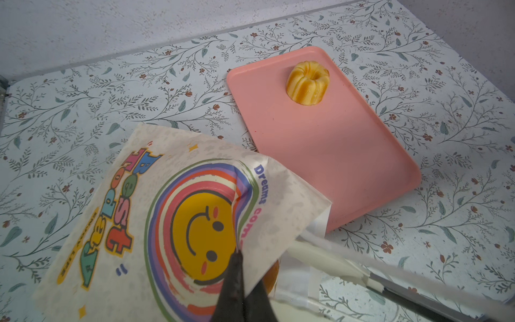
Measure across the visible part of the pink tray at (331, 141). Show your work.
Physical span ≈ 38.7 cm
Edges: (260, 61), (377, 207)
Apparent span = √((377 - 260)² + (207 - 61)²) = 187 px
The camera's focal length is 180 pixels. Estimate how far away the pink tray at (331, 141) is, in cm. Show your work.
Depth = focal length · physical span / apparent span = 180 · 38.7 / 187 = 37.3 cm
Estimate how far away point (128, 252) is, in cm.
14.2
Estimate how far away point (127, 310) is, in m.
0.121
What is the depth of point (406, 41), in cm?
50.2
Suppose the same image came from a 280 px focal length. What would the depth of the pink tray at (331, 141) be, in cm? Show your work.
Depth = focal length · physical span / apparent span = 280 · 38.7 / 187 = 57.9 cm
